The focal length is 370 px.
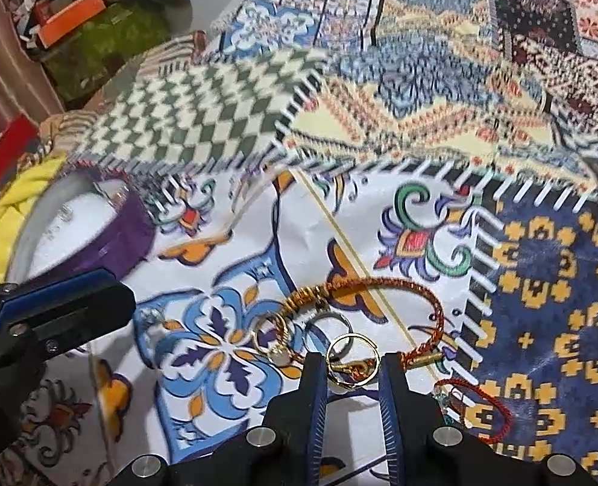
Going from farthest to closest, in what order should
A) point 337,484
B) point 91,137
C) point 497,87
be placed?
point 91,137 → point 497,87 → point 337,484

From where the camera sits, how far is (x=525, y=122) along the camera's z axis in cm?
20.6

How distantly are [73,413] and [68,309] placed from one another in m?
0.07

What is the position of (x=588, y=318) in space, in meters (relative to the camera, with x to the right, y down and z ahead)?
(0.126, 0.031, 0.124)

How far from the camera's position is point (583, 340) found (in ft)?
0.40

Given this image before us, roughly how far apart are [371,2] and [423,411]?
0.59 m

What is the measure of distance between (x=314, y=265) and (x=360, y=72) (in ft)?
0.45

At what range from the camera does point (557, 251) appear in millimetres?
134

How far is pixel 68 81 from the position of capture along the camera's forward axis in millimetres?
1318

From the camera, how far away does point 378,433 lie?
4.90 inches

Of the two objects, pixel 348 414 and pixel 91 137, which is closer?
pixel 348 414

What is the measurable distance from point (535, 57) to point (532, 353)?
45.1 centimetres

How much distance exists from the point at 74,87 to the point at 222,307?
170.2 cm

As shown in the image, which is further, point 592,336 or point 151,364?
point 151,364

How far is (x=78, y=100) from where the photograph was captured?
1.42 metres

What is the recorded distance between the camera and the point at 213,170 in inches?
9.13

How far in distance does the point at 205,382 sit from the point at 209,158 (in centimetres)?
14.8

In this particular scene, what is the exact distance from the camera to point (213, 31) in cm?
52.2

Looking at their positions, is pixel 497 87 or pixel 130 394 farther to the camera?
pixel 497 87

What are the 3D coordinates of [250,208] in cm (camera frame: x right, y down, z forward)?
(-2.6, -1.8, 19.6)

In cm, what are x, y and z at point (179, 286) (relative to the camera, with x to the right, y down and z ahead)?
(-6.1, 2.1, 18.4)

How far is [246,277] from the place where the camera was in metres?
0.18

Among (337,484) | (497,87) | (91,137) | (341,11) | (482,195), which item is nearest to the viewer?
(337,484)
